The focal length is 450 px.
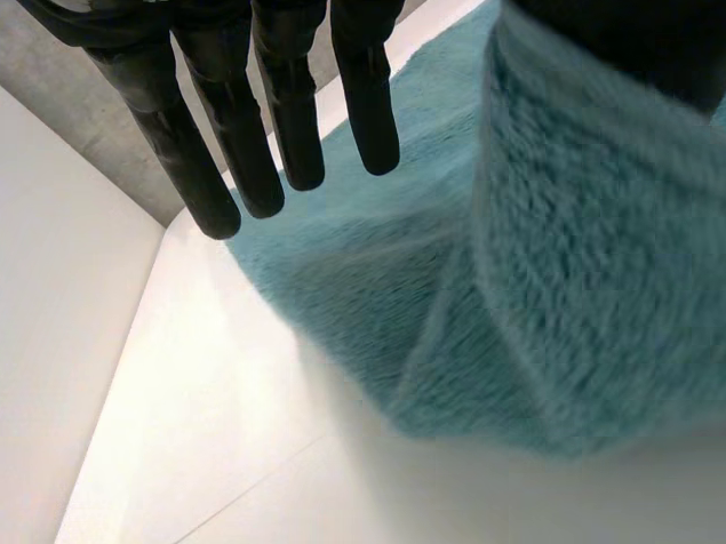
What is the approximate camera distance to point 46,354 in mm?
331

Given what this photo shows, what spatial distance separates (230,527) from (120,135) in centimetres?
57.2

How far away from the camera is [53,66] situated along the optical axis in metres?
0.535

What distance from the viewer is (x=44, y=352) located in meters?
0.331

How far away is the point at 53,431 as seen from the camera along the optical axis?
0.294m

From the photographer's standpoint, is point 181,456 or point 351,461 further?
point 181,456

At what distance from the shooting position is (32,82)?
53.7cm

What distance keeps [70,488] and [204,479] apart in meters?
0.149

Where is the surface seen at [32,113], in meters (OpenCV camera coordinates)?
(-0.408, -0.196, 0.552)

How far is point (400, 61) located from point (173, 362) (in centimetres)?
37.9

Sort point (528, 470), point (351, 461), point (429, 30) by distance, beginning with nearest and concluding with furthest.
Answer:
point (528, 470) < point (351, 461) < point (429, 30)

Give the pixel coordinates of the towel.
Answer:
(568, 285)

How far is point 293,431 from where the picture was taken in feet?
0.573

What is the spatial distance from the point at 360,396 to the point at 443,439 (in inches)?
1.60

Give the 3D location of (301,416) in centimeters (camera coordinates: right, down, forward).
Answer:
(-2.5, 5.8, 17.8)

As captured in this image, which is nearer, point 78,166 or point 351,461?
point 351,461

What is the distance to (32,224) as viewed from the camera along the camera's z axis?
1.366 feet

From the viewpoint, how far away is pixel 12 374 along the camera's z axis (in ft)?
0.985
